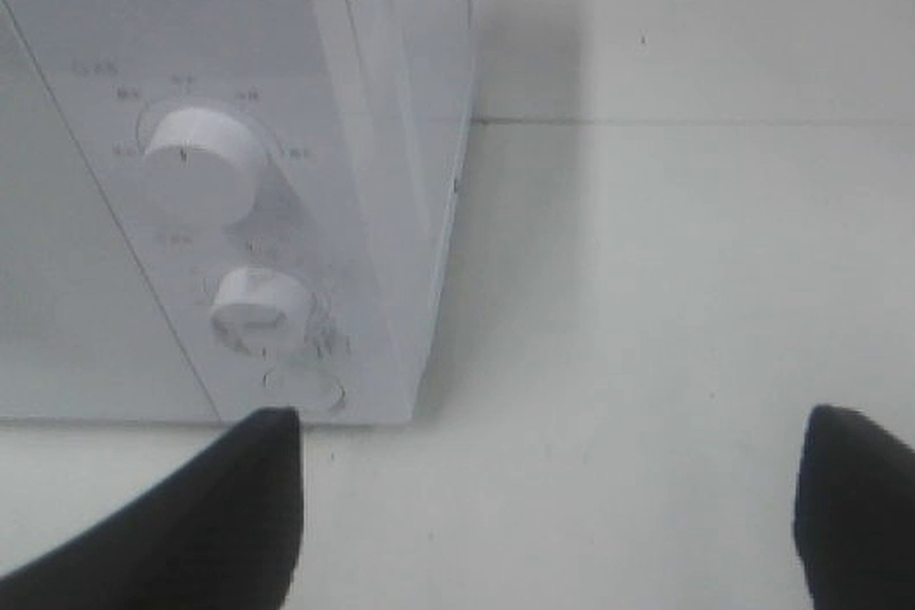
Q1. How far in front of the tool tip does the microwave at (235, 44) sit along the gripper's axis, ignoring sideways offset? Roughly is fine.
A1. 17 centimeters

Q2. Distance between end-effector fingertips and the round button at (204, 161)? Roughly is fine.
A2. 20 centimeters

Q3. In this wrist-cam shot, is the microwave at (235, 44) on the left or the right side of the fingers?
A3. Left

